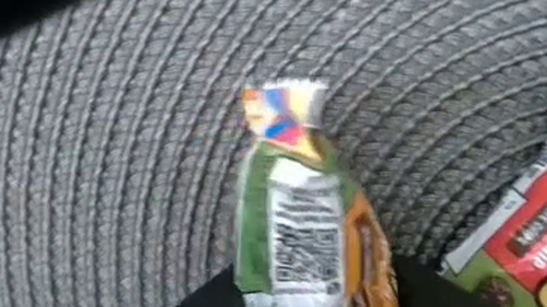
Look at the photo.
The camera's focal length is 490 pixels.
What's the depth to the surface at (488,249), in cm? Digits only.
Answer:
9.1
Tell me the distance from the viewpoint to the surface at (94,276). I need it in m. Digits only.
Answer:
0.109
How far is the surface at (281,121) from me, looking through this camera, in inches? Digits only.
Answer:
3.2
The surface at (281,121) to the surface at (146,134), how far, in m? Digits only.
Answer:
0.035
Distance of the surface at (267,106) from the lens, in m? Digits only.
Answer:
0.081
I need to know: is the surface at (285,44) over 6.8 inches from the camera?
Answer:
no
